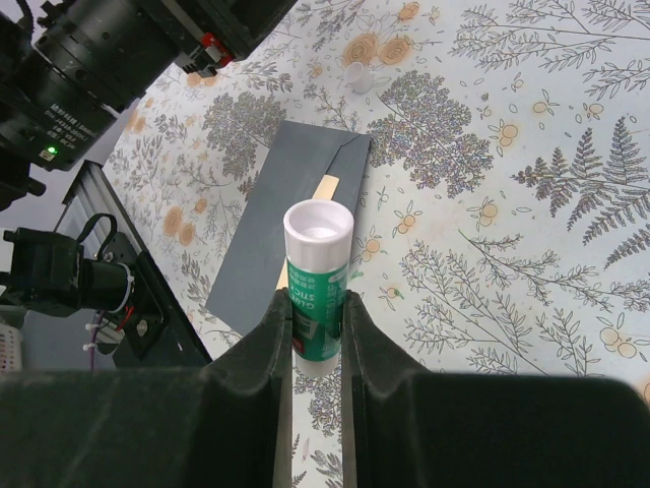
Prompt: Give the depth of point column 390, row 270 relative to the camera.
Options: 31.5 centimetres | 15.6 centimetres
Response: 31.5 centimetres

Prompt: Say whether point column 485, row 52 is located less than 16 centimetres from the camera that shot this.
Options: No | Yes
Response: No

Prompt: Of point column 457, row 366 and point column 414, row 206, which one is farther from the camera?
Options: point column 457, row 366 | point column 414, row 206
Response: point column 414, row 206

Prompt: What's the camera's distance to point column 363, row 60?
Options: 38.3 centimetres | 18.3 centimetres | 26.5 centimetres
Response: 38.3 centimetres

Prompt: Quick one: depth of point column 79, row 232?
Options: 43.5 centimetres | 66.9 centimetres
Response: 66.9 centimetres

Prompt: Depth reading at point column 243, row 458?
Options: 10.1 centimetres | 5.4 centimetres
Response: 5.4 centimetres

